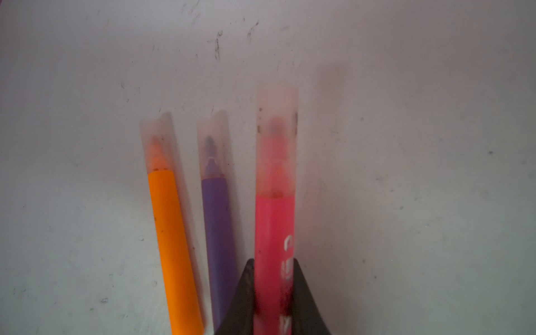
[request] Jaw opening for the pen cap located at (209, 127)?
[reply] 1.5cm
[request] How long is the pen cap located at (209, 127)?
[reply] 4.0cm
[request] Which has the larger distance to the camera, the pink pen located at (265, 323) or the orange pen located at (181, 294)?
[reply] the orange pen
